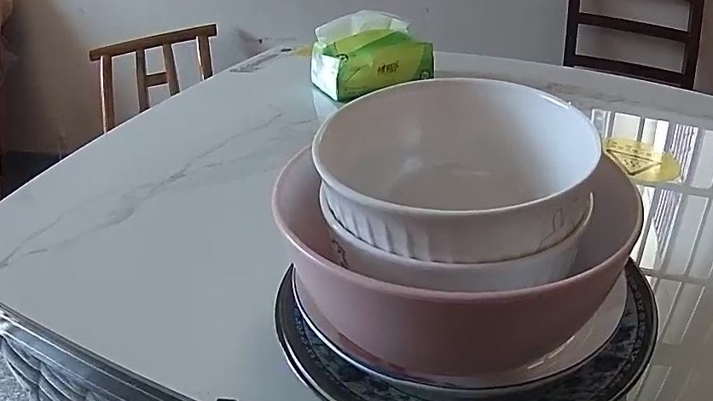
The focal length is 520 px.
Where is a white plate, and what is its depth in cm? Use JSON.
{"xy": [595, 334], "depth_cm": 21.5}
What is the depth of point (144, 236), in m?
0.365
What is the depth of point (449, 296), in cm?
15.8
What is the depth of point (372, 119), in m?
0.227
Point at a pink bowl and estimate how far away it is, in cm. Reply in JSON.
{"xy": [444, 334], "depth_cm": 17.0}
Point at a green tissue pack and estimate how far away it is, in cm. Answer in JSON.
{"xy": [363, 52], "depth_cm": 57.7}
